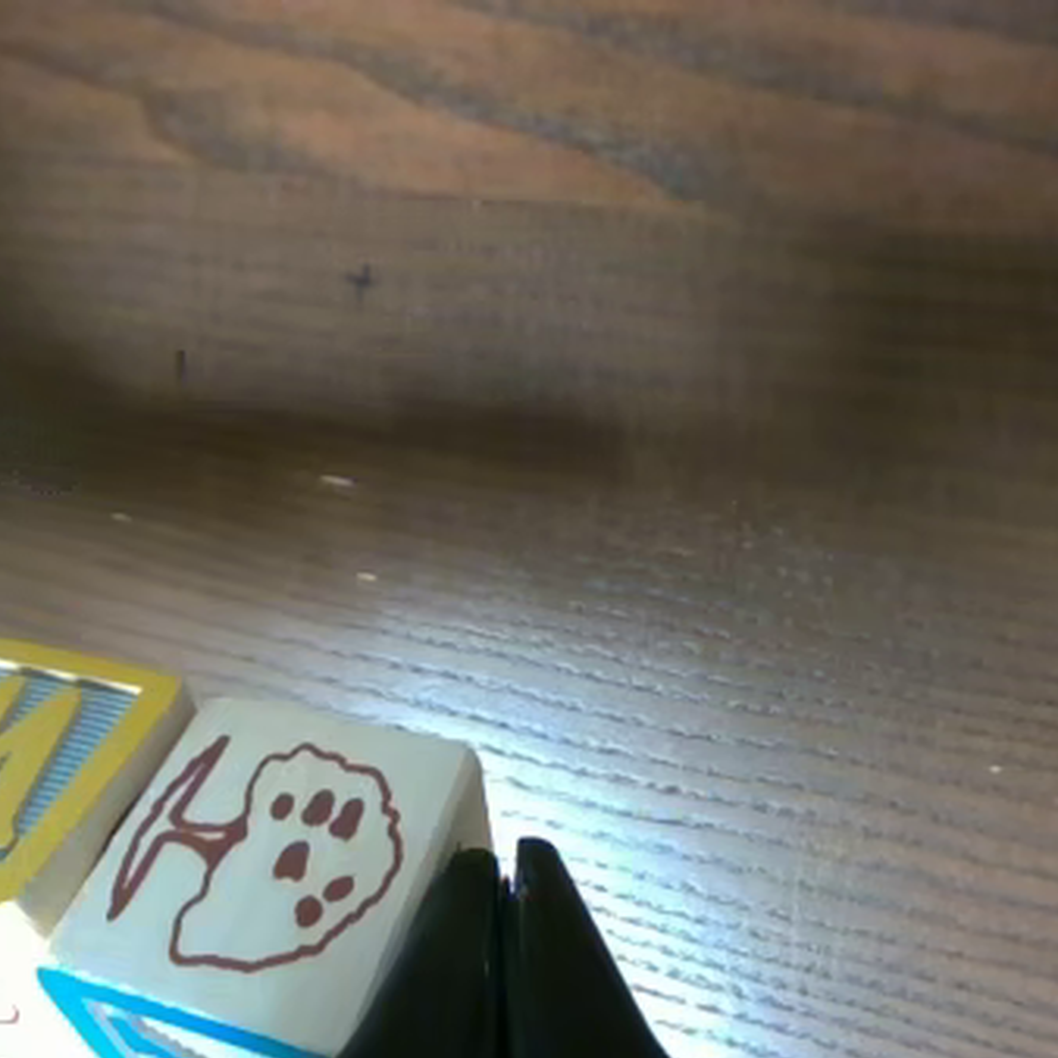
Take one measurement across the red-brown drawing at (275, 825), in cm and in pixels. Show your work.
Actual size ~ 2.2 cm
Edges: (222, 964), (306, 745)
Size in pixels = sqrt((306 - 222)**2 + (964 - 745)**2) = 235 px
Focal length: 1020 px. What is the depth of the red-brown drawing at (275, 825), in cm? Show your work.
Depth = focal length * actual size / size in pixels = 1020 * 2.2 / 235 = 9.5 cm
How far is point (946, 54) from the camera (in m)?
0.150
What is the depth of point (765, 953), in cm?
16.6
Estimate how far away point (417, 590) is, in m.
0.177
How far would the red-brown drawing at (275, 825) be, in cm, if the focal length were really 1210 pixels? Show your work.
Depth = focal length * actual size / size in pixels = 1210 * 2.2 / 235 = 11.3 cm
